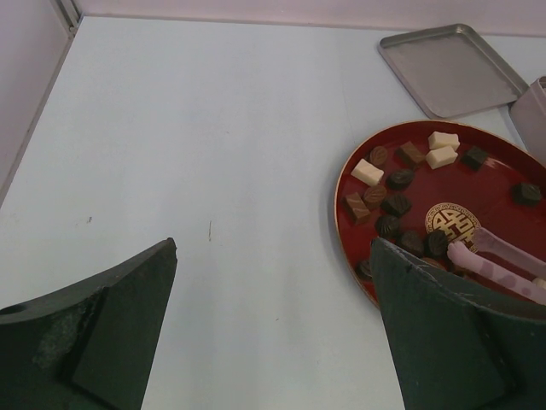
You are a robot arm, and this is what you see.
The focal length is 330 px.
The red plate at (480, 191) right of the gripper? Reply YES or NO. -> YES.
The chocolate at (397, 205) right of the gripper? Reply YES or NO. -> YES.
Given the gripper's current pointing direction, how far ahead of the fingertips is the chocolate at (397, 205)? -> 170 mm.
